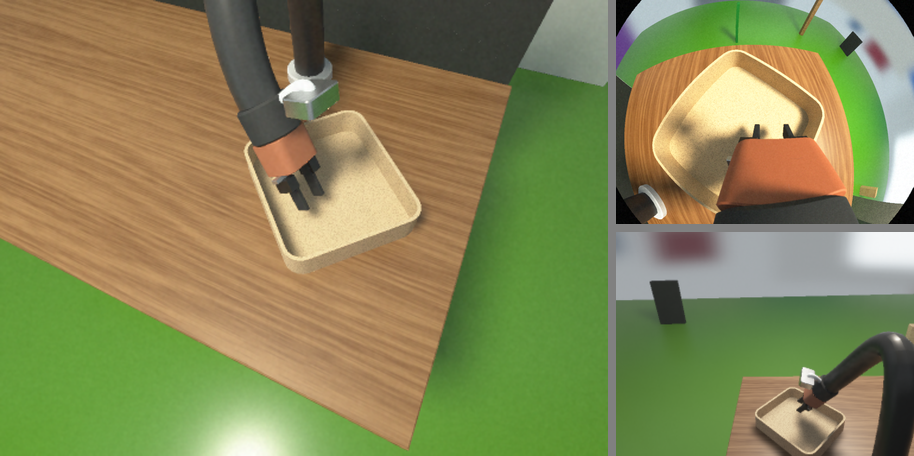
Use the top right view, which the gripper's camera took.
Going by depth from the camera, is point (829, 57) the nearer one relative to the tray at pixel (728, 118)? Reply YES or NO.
NO

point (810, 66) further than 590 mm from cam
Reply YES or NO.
NO

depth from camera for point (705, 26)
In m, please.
Point (705, 26) lies at roughly 1.297 m from the camera.

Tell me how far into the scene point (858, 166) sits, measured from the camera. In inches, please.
From the viewpoint of this photo, point (858, 166) is 41.5 in away.

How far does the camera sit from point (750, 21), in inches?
In this image, the depth of point (750, 21) is roughly 60.4 in.

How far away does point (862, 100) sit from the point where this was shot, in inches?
From the lens, point (862, 100) is about 60.7 in away.

